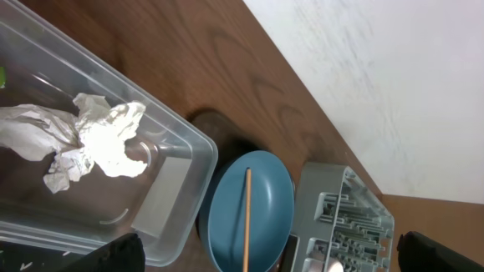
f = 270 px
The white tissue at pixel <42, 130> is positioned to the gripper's left.
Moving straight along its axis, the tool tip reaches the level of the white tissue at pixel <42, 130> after 0.136 m.
